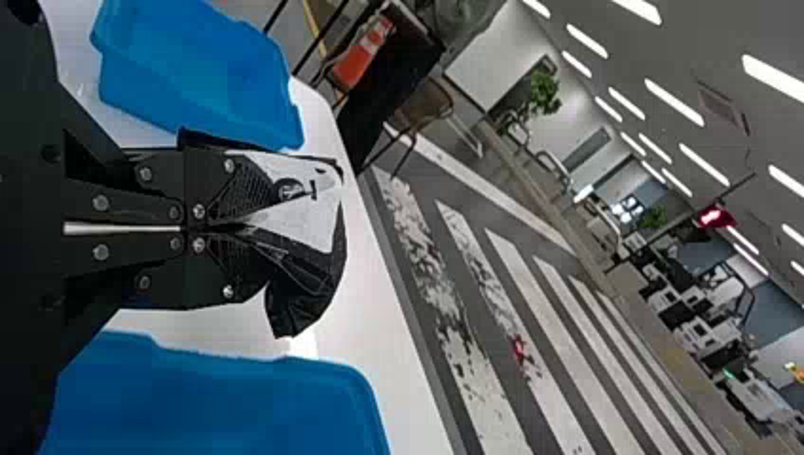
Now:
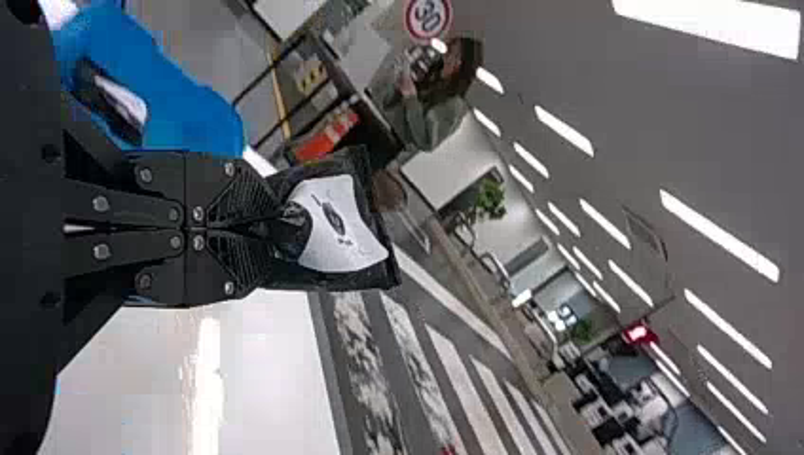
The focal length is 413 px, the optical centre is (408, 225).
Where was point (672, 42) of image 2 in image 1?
out of view
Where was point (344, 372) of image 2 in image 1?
[410, 277]
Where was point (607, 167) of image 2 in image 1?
[677, 36]
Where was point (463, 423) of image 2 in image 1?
[527, 315]
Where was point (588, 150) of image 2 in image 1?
[655, 18]
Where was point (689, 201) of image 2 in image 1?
[781, 66]
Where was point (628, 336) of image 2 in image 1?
[700, 220]
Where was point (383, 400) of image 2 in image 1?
[450, 300]
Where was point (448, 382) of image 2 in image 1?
[510, 279]
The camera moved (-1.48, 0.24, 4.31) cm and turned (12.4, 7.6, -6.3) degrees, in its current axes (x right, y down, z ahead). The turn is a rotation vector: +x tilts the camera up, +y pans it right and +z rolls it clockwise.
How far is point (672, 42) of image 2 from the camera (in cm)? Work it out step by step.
In image 1: out of view, so can't triangulate
Estimated depth ≈ 269.8 cm
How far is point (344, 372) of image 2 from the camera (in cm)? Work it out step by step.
In image 1: (410, 277)
Lens distortion: small
With the camera's turn undone = (410, 277) rotated by (-12.4, -7.6, 6.3) degrees = (342, 370)
Disparity in x = 342 − 344 = -2 px, too small to triangulate
Estimated depth ≈ 209.6 cm
